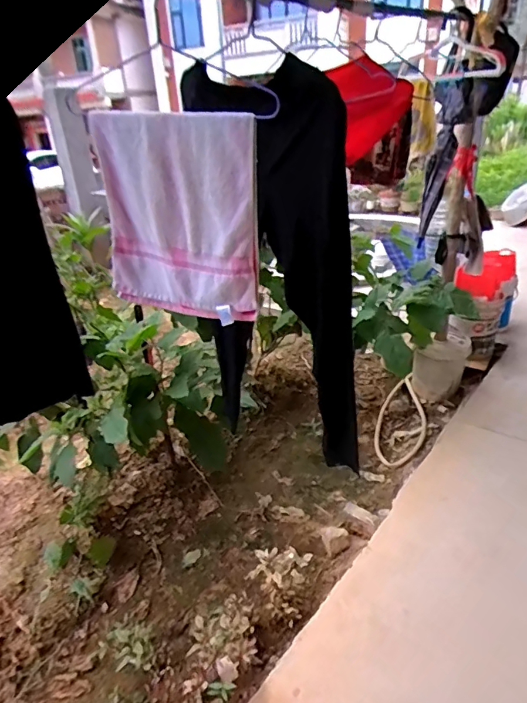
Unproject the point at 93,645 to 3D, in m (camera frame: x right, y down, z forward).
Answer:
(-0.543, 0.938, 1.497)

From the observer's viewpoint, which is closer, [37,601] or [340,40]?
[340,40]

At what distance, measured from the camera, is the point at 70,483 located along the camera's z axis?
1.966 m

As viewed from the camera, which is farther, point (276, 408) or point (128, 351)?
point (276, 408)

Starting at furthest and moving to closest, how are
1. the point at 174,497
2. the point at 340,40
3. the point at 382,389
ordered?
the point at 382,389
the point at 174,497
the point at 340,40

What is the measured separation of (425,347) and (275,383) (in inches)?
33.48

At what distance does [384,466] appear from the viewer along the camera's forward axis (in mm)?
2149

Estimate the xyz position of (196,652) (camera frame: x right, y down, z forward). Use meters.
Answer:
(-0.188, 0.842, 1.311)

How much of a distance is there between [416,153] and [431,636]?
1532 mm

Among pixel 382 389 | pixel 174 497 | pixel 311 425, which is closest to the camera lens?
pixel 174 497

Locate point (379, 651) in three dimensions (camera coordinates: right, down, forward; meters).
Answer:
(0.318, 0.817, 1.281)

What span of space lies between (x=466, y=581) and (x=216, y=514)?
39.29 inches

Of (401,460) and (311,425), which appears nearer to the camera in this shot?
(401,460)

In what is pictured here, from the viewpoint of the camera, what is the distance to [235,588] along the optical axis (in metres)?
1.687

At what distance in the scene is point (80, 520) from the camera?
1.713m

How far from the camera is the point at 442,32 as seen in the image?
1.782 metres

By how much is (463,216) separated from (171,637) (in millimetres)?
2163

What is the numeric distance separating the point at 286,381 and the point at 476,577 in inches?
59.67

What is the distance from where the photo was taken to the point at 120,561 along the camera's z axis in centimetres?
175.0

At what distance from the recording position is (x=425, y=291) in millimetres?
2068

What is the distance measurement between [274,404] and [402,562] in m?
1.199

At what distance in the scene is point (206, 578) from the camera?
1.698 meters

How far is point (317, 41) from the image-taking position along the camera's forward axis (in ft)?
3.803
